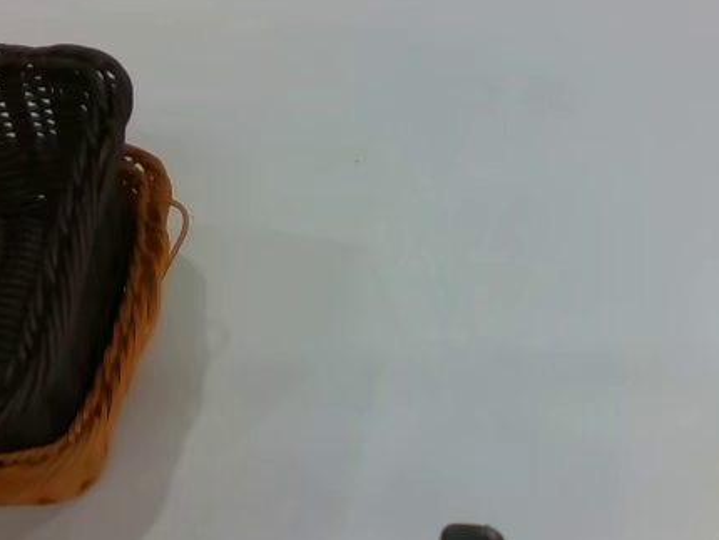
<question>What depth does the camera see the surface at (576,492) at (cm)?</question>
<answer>50.3cm</answer>
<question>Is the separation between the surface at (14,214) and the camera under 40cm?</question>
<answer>No</answer>
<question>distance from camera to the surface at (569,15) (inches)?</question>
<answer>28.2in</answer>
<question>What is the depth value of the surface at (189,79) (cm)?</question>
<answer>68.6cm</answer>
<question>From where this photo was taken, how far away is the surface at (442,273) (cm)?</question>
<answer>58.6cm</answer>
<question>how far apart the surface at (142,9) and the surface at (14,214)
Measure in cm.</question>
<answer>22.3cm</answer>
